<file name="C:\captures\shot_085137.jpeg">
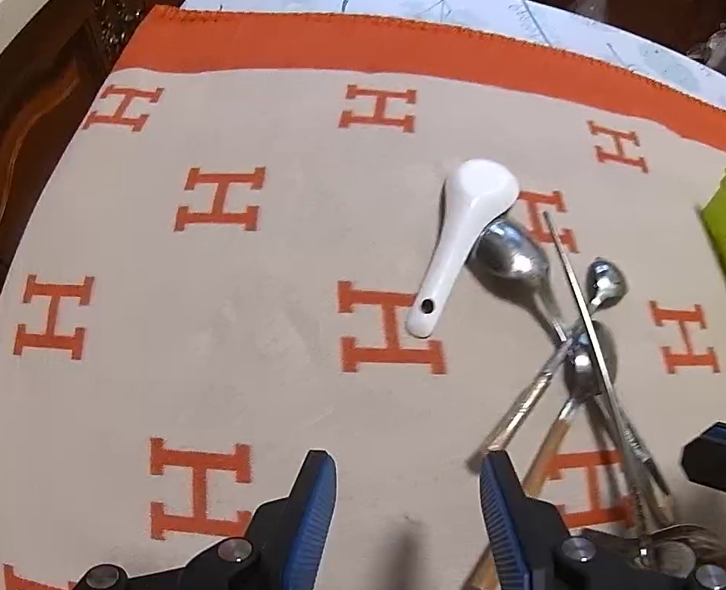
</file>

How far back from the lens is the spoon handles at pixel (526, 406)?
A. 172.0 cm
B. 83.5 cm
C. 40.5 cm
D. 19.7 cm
D

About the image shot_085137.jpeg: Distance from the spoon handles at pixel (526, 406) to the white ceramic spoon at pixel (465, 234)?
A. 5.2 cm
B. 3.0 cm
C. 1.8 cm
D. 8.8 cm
D

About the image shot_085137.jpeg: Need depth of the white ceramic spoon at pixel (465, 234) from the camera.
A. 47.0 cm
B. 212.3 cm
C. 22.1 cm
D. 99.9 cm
C

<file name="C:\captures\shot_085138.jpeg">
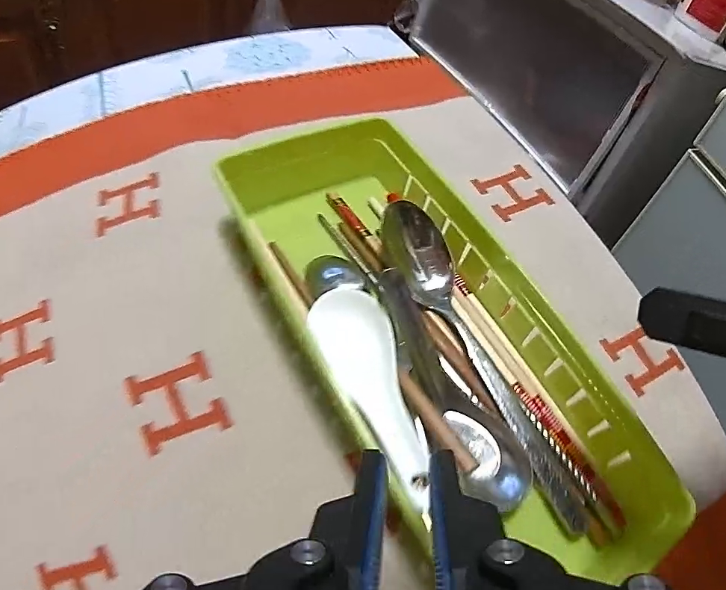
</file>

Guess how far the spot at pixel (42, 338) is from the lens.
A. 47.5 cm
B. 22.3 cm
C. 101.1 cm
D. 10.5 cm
B

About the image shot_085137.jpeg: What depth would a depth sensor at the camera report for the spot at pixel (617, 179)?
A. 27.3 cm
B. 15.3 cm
A

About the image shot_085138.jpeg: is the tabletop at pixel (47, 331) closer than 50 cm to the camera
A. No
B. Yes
B

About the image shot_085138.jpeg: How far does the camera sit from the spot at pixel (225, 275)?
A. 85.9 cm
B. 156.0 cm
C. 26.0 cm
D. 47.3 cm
C

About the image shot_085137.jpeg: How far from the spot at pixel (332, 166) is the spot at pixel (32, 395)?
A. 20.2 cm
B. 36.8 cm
A

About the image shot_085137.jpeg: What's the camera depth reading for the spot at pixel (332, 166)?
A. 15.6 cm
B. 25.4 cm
B

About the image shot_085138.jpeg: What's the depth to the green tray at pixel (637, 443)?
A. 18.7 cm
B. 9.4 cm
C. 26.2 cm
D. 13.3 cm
A

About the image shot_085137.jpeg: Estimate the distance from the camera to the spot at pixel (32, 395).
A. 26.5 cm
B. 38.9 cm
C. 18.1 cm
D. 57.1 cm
C

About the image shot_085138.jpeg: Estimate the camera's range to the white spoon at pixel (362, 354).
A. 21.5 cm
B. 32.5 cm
A

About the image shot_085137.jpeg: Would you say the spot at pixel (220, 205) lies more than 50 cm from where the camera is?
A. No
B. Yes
A

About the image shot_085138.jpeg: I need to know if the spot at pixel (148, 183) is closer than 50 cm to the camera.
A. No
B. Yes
B

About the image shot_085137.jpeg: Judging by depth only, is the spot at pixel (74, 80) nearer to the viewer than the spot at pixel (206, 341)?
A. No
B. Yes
A

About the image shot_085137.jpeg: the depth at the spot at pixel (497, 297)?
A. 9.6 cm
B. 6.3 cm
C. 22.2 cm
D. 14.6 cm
C

